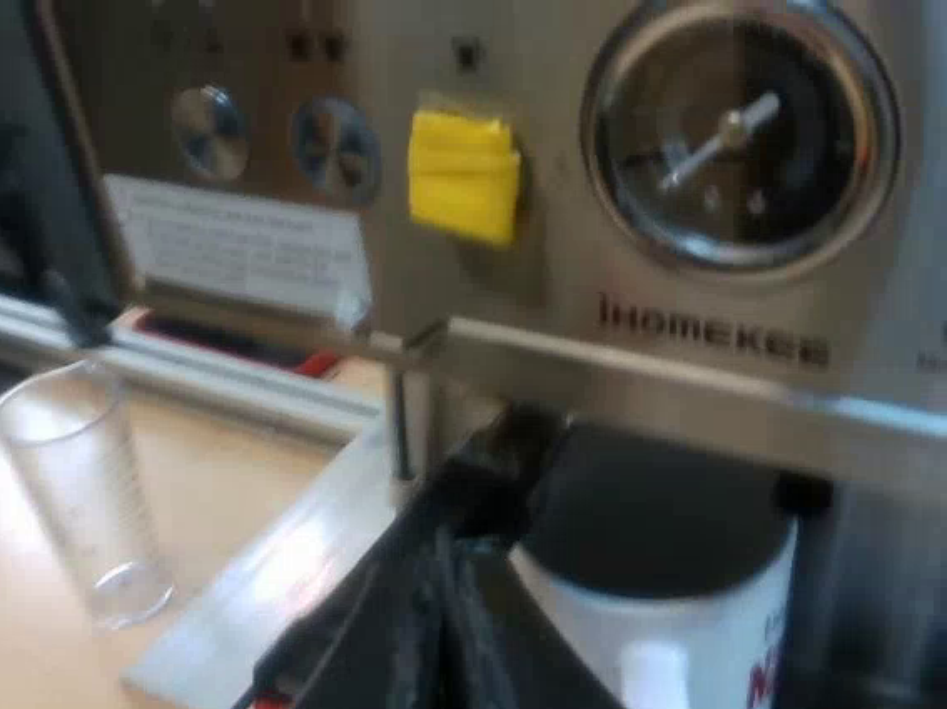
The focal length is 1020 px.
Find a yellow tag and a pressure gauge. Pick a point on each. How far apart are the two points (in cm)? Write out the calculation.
Yellow tag: at (465, 172), depth ≈ 17.1 cm
Pressure gauge: at (730, 134), depth ≈ 15.0 cm
Difference across the image ≈ 3.8 cm
Depth difference = 17.1 - 15.0 = 2.1 cm
Total distance = √(difference across the image² + depth difference²) = √(3.8² + 2.1²) = 4.3 cm
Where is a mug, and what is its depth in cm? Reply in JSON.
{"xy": [663, 651], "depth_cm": 25.4}
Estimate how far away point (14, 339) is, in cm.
68.2
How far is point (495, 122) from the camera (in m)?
0.17
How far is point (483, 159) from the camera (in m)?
0.17
